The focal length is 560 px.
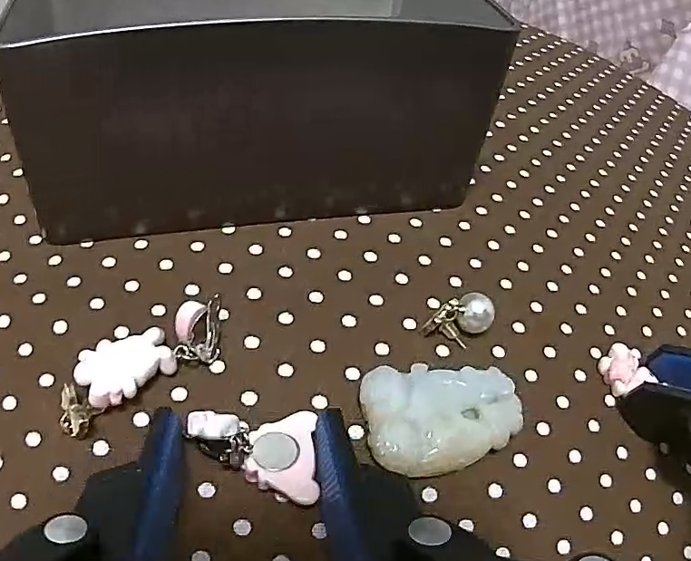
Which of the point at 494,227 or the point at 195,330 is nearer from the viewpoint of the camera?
the point at 195,330

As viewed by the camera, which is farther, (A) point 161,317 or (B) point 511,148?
(B) point 511,148

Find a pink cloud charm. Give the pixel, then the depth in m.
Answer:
(124,368), 0.119 m

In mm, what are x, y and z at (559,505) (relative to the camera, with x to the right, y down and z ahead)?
(55, 54, 124)

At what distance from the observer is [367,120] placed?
0.149m

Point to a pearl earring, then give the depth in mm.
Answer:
(478, 314), 148 mm

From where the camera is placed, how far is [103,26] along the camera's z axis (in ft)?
0.607

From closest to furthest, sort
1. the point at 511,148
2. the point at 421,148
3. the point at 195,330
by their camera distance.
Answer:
the point at 195,330
the point at 421,148
the point at 511,148

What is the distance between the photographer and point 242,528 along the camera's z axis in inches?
4.30

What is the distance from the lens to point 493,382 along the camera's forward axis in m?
0.136

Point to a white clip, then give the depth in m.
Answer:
(287, 468), 0.116 m

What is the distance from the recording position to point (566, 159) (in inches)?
8.68

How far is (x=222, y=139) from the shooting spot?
140 millimetres

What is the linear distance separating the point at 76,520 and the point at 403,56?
0.125m

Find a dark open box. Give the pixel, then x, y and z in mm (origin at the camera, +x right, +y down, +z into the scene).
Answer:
(247, 128), at (-24, -39, 139)

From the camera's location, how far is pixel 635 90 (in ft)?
0.945

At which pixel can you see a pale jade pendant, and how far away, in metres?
[442, 422], 0.126 metres

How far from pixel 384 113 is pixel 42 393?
11.4 cm

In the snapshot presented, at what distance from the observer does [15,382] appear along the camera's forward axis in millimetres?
119

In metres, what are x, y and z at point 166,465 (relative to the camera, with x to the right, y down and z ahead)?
(-0.031, 0.033, 0.091)

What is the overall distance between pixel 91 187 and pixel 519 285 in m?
0.128

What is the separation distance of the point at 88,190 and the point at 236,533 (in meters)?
0.096
